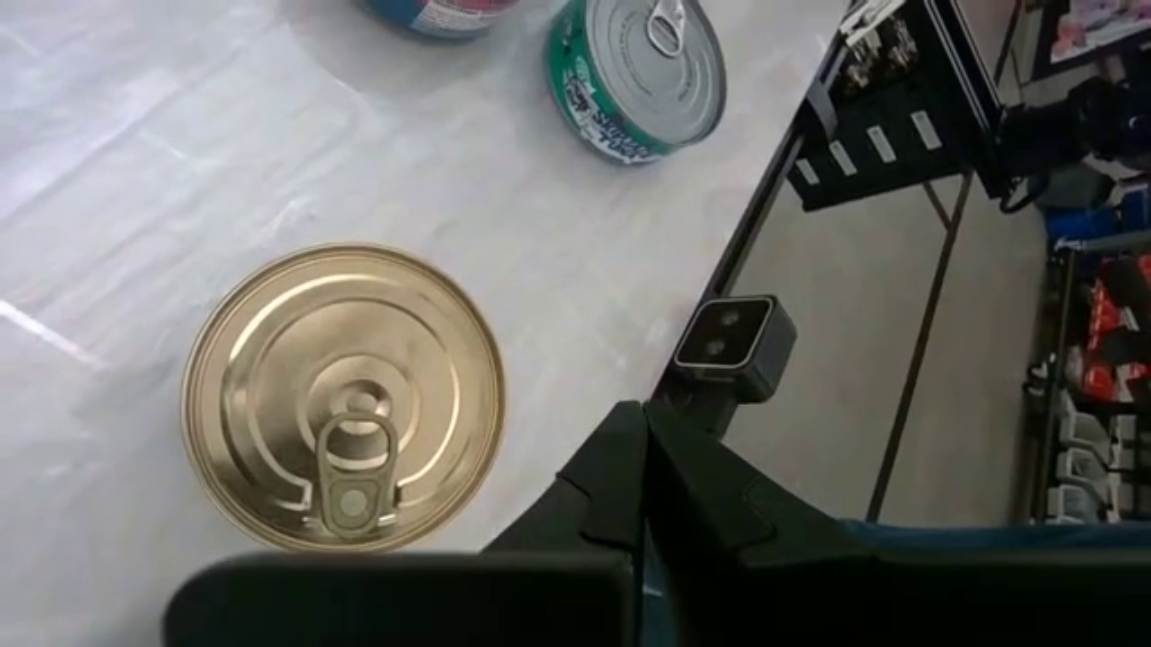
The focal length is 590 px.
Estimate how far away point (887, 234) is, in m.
2.239
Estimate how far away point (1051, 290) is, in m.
3.258
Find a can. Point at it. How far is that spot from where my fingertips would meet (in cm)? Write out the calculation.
Where the fingertips would meet: pixel (634, 431), depth ≈ 11.0 cm
Can: pixel (342, 405), depth ≈ 15.9 cm
Forward = object depth - fingertip depth = 15.9 - 11.0 = 4.9 cm
Right of the fingertips ≈ -7.5 cm
Down from the fingertips ≈ 0.2 cm
Straight-line distance = sqrt(forward^2 + right^2 + down^2) = sqrt(4.9^2 + (-7.5)^2 + 0.2^2) = 9.0 cm
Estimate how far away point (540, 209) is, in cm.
25.6
